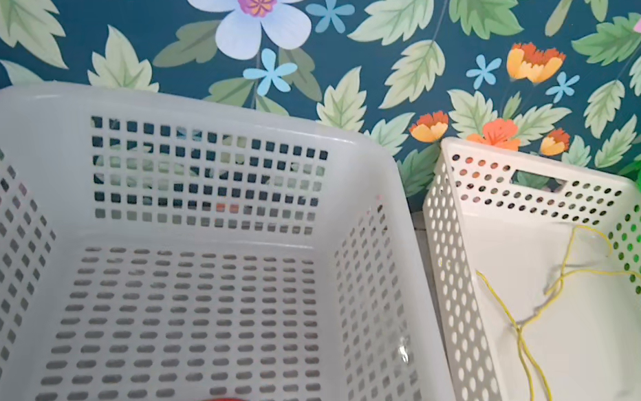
closer to viewer the white basket at (14, 117) vs the surface at (499, 82) ... The white basket at (14, 117).
distance camera to the surface at (30, 250) ... 0.348 m.
range the white basket at (14, 117) to the surface at (30, 250) ... 0.081 m.
depth of the surface at (142, 309) ... 0.363 m.
the surface at (373, 297) to the surface at (142, 309) dist ... 0.164 m.
